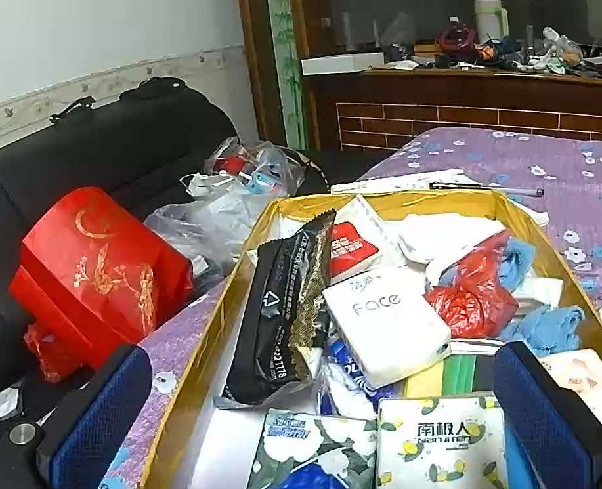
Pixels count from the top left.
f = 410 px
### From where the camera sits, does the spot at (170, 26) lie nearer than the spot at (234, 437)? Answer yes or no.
no

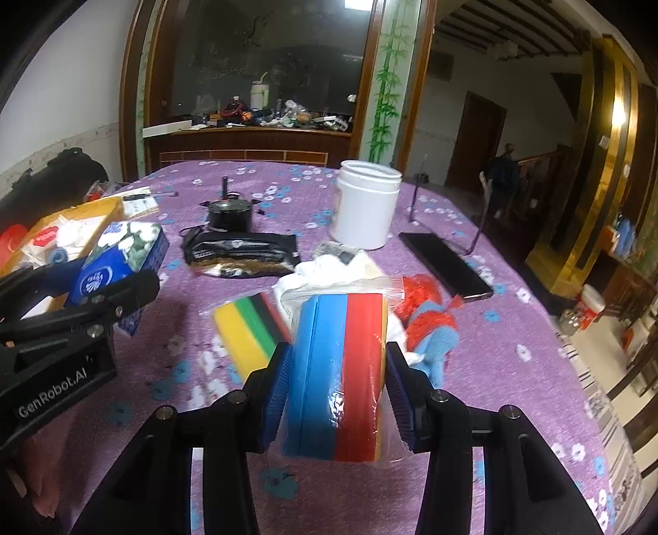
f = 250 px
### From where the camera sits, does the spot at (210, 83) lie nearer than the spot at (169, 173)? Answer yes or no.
no

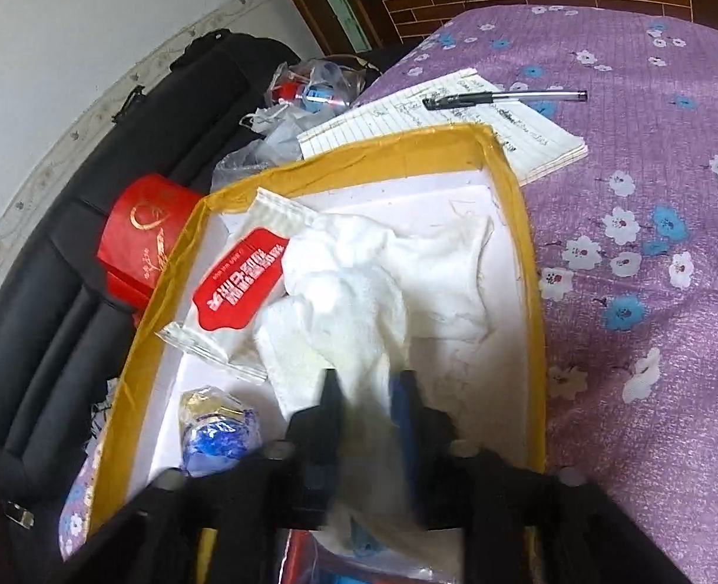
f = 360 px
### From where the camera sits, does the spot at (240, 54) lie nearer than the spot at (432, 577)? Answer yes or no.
no

